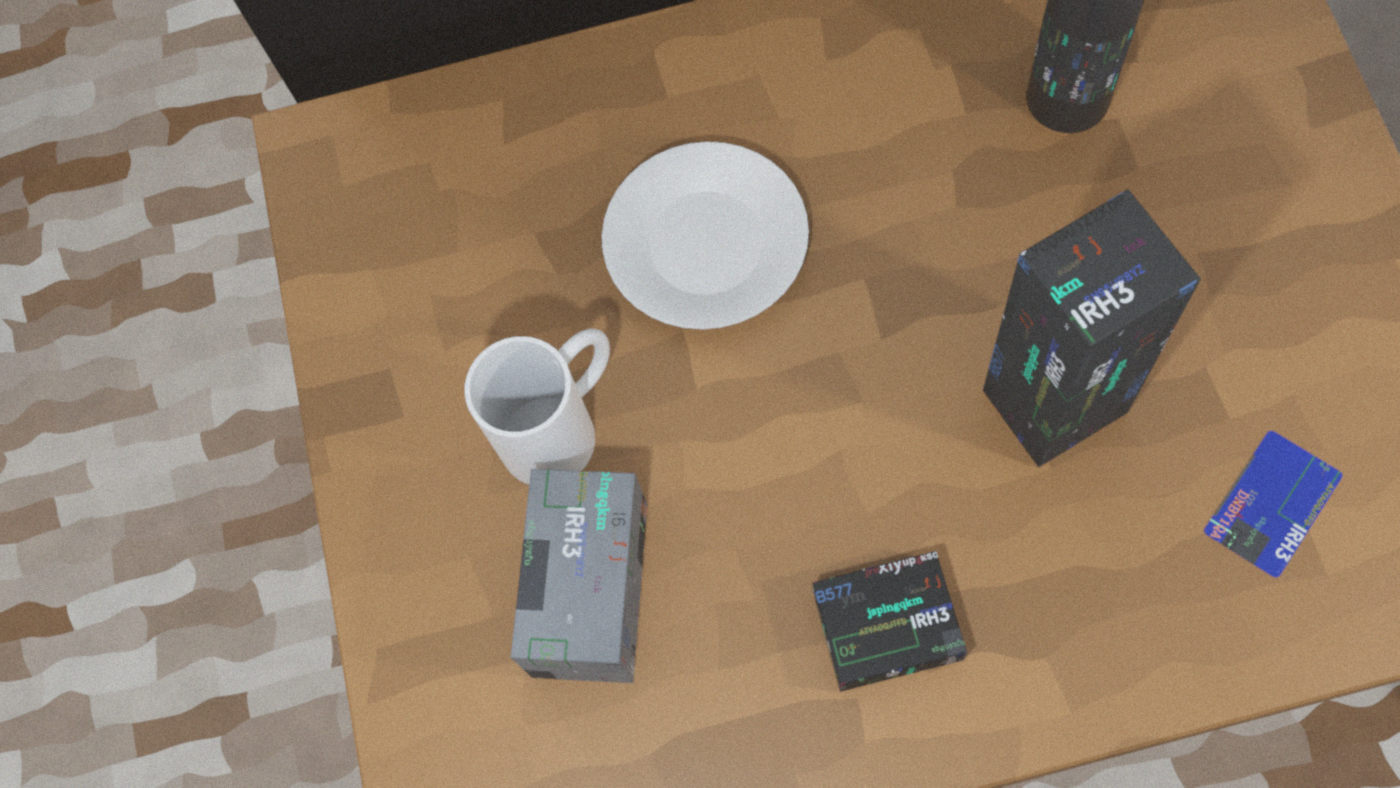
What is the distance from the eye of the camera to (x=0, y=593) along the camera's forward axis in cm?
180.0

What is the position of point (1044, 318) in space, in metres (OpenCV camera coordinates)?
(0.192, -0.042, 0.856)

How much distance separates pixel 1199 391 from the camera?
3.372 feet

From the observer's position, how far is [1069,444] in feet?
3.306

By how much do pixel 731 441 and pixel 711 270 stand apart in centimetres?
12.7

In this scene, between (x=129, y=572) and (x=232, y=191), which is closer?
(x=129, y=572)

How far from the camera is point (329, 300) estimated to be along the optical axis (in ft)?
3.615

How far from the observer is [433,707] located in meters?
0.995

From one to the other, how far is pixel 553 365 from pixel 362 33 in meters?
0.493

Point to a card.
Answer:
(1273,503)

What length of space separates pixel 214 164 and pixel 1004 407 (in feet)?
4.287

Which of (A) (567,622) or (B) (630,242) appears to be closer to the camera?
(A) (567,622)

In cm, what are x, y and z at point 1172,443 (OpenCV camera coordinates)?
(31.3, 3.3, 101.7)

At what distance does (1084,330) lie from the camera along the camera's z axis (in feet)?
2.683

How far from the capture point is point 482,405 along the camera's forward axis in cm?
99.0

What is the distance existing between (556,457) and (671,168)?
0.241 metres

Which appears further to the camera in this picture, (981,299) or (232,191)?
(232,191)

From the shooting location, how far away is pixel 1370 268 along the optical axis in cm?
104.8
